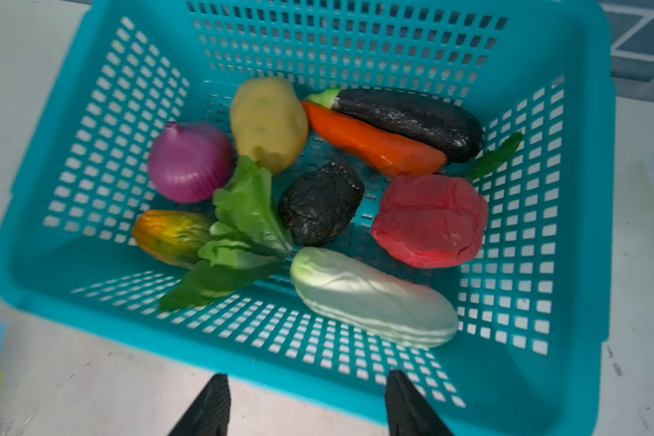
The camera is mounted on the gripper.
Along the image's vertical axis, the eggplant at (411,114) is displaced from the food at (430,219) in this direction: up.
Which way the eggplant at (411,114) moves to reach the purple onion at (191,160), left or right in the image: left.
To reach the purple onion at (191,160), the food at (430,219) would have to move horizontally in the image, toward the left.
